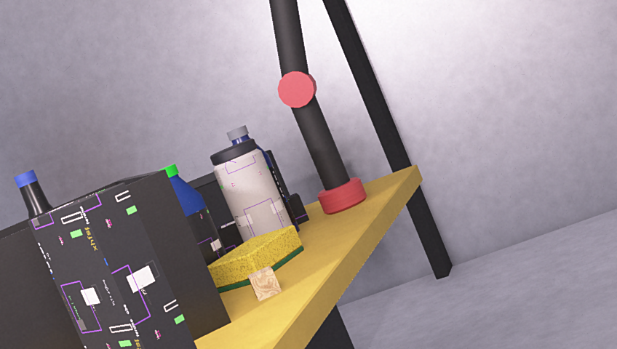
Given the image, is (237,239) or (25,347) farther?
(237,239)

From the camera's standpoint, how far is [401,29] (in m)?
3.890

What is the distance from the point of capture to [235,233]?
145.6 cm

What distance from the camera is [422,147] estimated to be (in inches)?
155.79

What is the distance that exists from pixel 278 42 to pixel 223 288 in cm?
41.6

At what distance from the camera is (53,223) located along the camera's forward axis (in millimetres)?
714

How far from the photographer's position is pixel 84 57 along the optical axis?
4168 mm

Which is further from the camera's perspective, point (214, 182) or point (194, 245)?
point (214, 182)

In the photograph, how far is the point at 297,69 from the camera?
1406 mm

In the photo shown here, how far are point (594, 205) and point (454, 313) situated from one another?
0.882 metres

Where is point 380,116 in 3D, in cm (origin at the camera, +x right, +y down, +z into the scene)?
(28.5, -23.0, 383.3)

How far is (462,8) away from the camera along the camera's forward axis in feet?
12.564

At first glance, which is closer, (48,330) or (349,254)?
(48,330)

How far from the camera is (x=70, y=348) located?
3.063 ft

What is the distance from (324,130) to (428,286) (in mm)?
2539

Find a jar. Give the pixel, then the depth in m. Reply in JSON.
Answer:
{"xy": [249, 190], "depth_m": 1.270}

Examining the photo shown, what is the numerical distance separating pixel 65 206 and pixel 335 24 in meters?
3.185

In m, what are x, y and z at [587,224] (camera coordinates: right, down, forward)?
(1.101, 0.197, 3.803)
